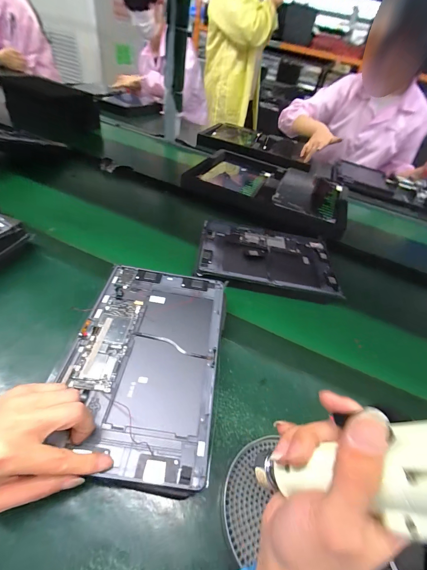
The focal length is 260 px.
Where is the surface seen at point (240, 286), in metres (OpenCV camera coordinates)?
(0.047, 0.002, 0.448)

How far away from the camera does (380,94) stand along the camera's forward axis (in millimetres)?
959

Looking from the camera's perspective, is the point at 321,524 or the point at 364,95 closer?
the point at 321,524

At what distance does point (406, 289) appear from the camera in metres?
0.563

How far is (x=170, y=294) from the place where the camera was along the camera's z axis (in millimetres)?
373

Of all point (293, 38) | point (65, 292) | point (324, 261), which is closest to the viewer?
point (65, 292)

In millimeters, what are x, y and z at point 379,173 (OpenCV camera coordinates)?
(666, -447, 1032)

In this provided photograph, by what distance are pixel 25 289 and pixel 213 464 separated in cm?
34.3

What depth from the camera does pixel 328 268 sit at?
0.499 m

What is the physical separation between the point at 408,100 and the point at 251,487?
4.335 feet

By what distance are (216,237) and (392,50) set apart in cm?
92.9

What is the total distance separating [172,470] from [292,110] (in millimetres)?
1200

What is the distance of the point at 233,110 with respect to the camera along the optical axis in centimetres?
161.0

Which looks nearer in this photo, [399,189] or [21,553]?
[21,553]

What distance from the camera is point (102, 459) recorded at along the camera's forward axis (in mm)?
224

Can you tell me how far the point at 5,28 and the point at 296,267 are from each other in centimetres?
184.3

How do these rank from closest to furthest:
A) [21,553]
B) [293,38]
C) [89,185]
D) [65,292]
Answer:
[21,553]
[65,292]
[89,185]
[293,38]

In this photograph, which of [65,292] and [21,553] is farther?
[65,292]

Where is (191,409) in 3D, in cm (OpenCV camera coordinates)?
(-2.4, 13.1, 27.2)

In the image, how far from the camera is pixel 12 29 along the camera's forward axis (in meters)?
1.231

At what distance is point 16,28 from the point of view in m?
1.220

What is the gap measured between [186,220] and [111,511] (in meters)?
0.632

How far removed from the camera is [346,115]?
40.87 inches
